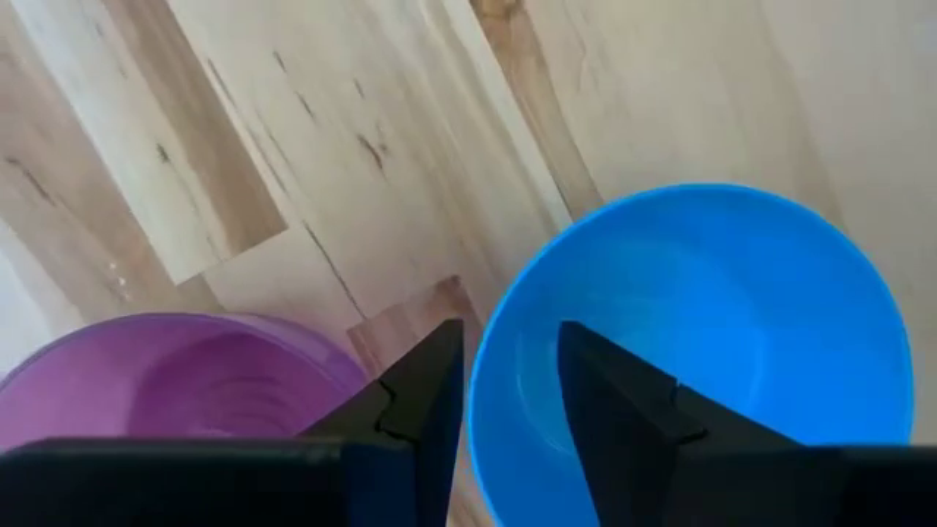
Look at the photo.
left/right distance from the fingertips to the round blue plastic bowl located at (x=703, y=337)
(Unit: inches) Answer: Right 2.6 in
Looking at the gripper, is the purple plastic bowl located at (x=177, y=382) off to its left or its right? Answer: Left
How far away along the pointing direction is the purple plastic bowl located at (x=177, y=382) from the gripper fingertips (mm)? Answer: 39 mm
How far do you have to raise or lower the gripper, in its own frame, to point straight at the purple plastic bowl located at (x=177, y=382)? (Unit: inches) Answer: Down 1.4 in
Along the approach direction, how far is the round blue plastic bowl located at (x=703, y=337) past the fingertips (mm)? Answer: 41 mm
